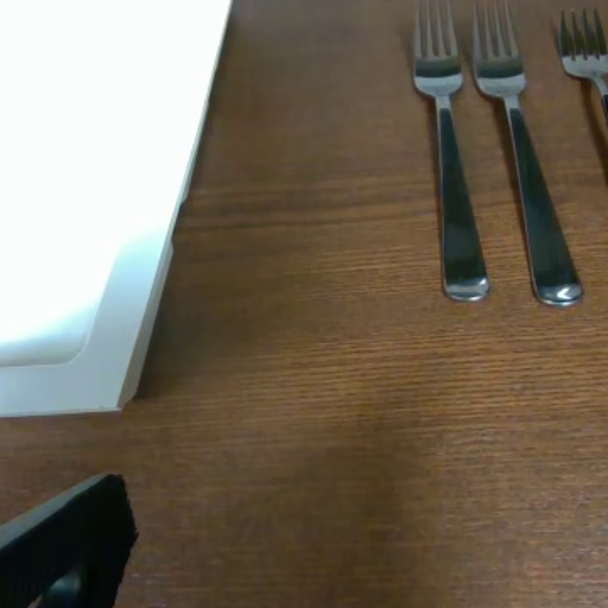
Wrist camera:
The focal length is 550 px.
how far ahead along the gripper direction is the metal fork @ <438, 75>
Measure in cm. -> 24.9 centimeters
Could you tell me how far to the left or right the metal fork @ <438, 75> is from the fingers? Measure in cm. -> 2.6 centimeters right
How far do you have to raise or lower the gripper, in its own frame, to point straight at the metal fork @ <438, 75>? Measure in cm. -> 6.0 centimeters up
